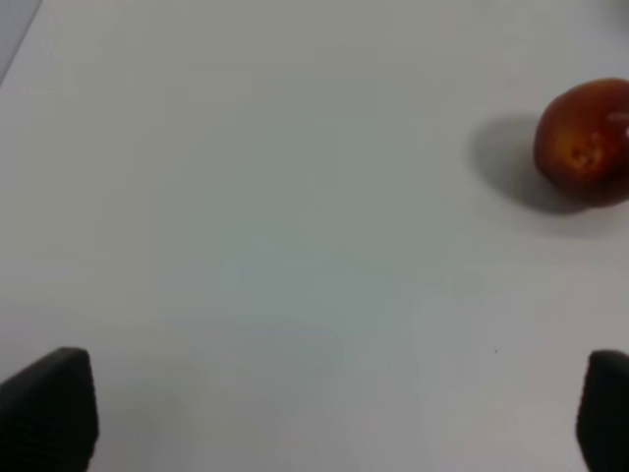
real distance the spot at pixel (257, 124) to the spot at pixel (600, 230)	0.242 metres.
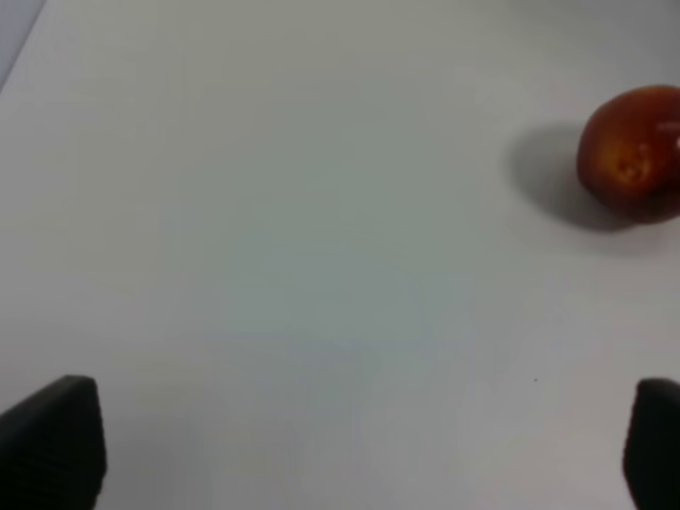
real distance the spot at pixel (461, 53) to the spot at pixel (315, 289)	0.219 metres.
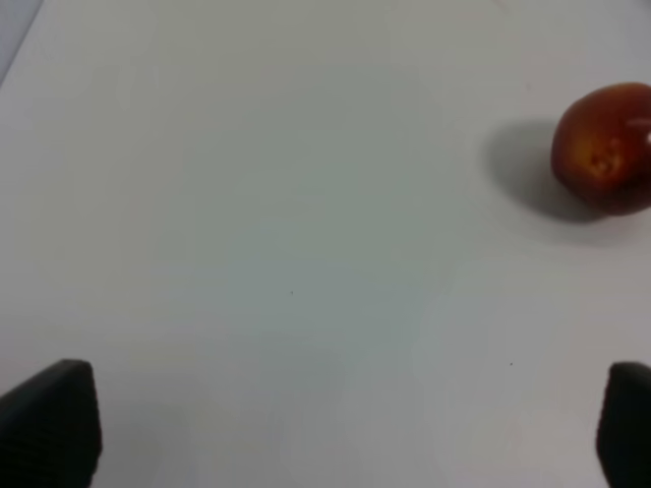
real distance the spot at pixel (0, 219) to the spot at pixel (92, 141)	0.077 metres.
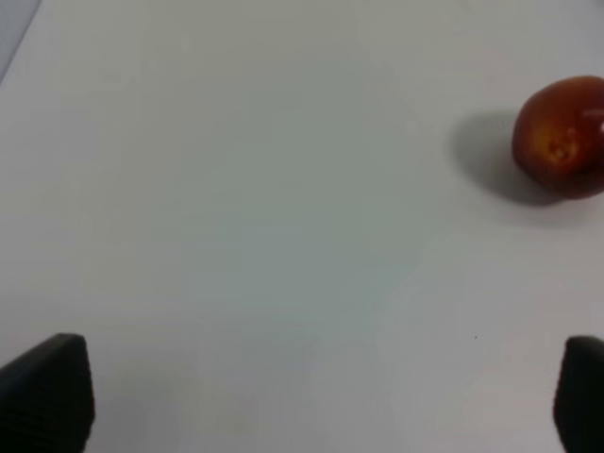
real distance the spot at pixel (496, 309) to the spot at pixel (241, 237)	0.168 metres.
